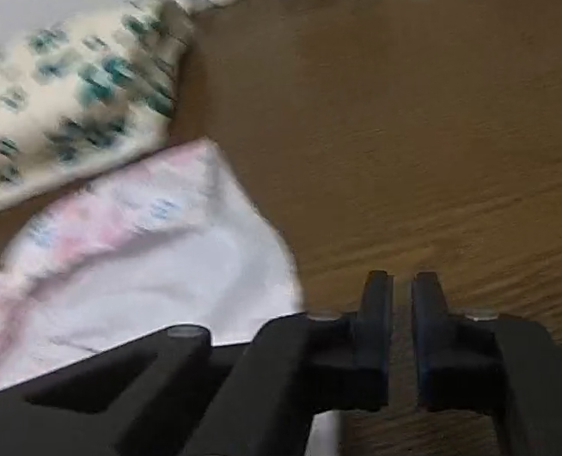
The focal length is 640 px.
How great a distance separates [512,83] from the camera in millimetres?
274

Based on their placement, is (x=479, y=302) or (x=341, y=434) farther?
(x=479, y=302)

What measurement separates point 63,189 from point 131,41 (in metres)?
0.09

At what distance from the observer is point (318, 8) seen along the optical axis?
405mm

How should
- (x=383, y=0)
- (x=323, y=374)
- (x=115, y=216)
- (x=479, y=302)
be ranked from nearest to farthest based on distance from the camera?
1. (x=323, y=374)
2. (x=479, y=302)
3. (x=115, y=216)
4. (x=383, y=0)

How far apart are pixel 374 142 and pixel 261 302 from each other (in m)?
0.10

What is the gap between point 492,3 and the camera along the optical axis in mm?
334

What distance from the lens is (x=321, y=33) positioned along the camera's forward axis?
373mm

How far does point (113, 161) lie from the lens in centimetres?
33.9

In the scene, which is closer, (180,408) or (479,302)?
(180,408)

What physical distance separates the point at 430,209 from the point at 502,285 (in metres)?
0.05

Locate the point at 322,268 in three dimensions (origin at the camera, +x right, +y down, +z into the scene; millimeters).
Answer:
(15, 15, 235)

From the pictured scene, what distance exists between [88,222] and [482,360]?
0.666 ft

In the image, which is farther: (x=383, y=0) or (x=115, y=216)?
(x=383, y=0)

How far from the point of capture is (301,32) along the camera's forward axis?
385mm

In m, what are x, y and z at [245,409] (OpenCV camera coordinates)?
(-0.005, 0.022, 0.074)

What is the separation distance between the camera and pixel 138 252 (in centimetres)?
25.0

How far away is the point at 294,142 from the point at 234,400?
0.23 metres

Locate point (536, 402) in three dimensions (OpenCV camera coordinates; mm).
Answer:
(29, 21, 69)

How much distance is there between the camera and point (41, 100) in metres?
0.33

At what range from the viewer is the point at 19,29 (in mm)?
529

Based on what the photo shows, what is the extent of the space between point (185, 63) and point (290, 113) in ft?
0.40

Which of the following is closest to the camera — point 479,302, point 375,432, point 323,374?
point 323,374
